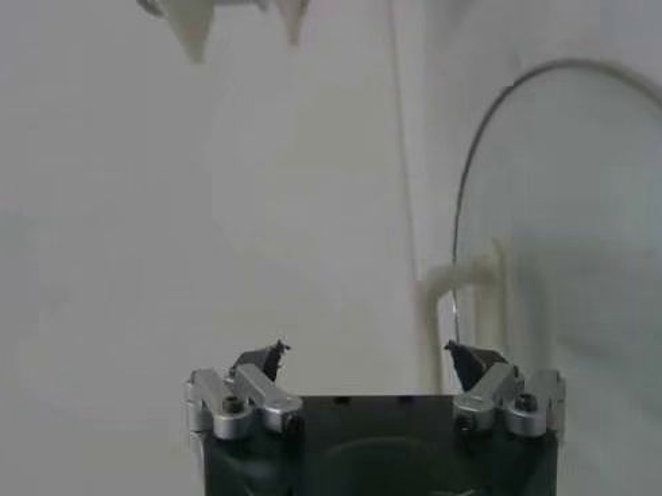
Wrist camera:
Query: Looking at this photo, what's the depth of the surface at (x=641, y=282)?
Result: Depth: 17.3 cm.
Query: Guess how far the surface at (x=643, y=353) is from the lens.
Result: The surface at (x=643, y=353) sits about 17.3 cm away.
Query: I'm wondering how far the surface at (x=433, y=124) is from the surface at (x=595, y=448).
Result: Looks like 31.4 cm.
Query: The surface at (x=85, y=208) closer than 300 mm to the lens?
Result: no
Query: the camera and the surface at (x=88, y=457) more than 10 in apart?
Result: yes
